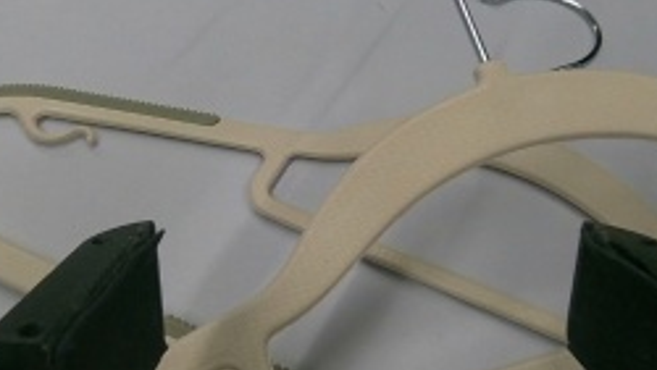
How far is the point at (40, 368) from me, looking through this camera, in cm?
6.2 cm
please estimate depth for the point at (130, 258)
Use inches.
3.3 in
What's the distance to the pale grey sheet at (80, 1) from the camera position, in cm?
24.4 cm
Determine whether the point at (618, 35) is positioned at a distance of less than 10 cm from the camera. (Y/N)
N
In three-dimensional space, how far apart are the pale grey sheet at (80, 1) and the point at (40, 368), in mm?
220 mm
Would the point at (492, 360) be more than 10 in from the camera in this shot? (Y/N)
N
